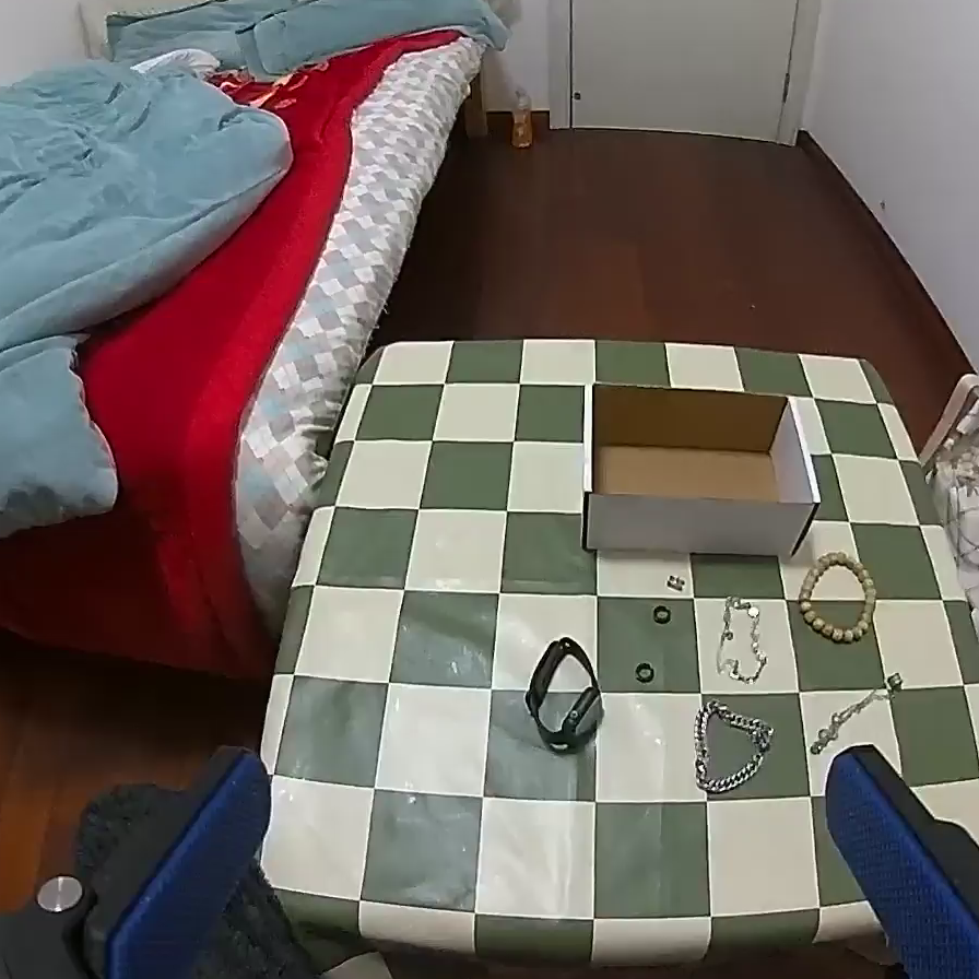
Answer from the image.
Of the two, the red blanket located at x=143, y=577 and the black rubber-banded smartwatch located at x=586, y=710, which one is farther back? The red blanket.
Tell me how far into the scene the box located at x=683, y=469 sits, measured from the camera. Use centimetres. 59.2 cm.
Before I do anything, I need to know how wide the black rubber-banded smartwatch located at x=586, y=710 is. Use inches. 2.1 in.
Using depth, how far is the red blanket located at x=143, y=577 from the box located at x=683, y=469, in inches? 22.5 in.
